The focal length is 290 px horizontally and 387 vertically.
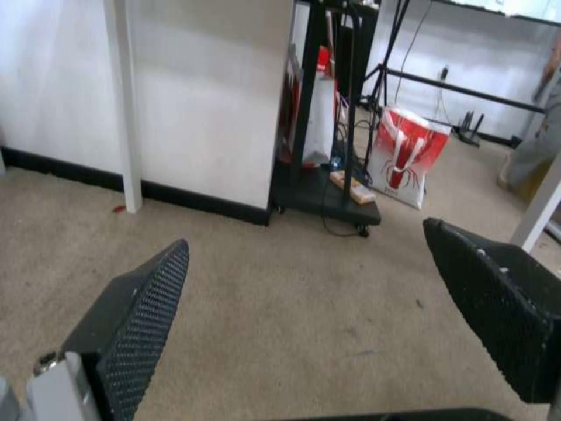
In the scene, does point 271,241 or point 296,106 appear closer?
point 271,241

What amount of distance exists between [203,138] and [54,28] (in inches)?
17.90

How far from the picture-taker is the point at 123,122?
76.5 cm

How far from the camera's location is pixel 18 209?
795mm

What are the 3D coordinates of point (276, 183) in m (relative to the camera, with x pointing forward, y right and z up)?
(1.029, -0.018, 0.087)

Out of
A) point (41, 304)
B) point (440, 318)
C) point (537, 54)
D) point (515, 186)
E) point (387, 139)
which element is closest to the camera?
point (41, 304)

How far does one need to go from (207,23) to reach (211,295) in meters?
0.534

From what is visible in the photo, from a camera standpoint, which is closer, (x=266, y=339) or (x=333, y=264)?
(x=266, y=339)

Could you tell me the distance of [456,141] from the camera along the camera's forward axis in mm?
2501

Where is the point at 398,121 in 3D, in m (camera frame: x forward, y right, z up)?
(1.245, 0.511, 0.311)

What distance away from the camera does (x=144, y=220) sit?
0.866 m

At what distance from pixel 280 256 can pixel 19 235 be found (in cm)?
69.1

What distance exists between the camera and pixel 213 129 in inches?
33.60

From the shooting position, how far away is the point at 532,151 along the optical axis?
1.601 m

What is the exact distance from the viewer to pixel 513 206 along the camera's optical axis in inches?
63.08

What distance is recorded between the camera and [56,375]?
0.062m

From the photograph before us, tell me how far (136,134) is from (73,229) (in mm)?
260

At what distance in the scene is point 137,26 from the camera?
2.490 ft

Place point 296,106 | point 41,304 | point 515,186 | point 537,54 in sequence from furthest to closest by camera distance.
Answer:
point 537,54 → point 515,186 → point 296,106 → point 41,304

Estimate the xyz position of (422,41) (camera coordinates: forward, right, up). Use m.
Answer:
(2.534, 1.260, 1.177)

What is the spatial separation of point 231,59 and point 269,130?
0.587ft

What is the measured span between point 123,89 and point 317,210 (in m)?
0.644

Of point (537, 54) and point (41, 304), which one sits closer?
point (41, 304)
